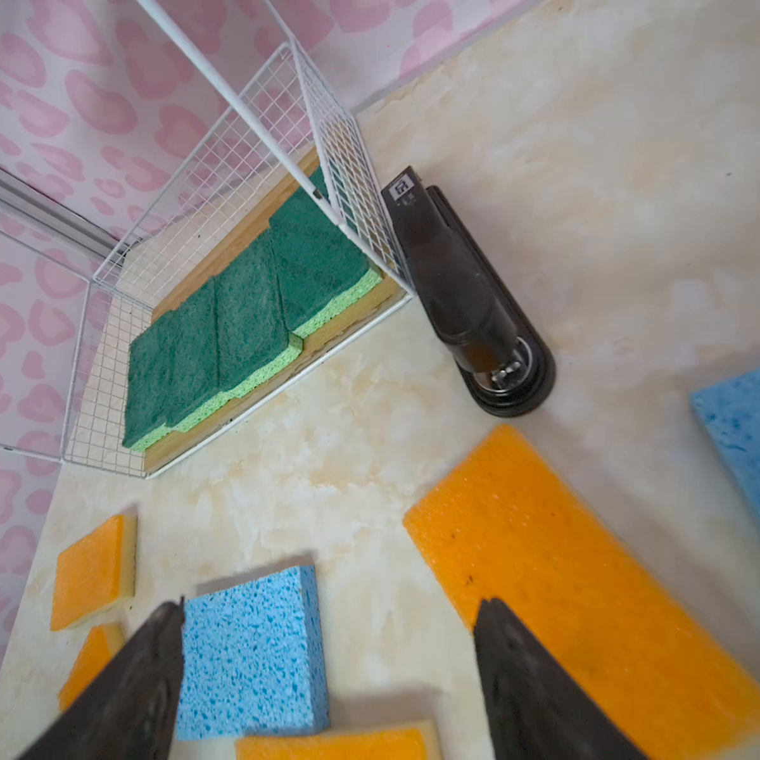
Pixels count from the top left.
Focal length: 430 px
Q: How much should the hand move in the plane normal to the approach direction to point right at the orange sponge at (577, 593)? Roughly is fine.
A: right: 9 centimeters / down: 5 centimeters
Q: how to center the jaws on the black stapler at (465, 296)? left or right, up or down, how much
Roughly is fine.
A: right: 6 centimeters / up: 4 centimeters
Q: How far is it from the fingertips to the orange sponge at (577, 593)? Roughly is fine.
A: ~12 centimeters
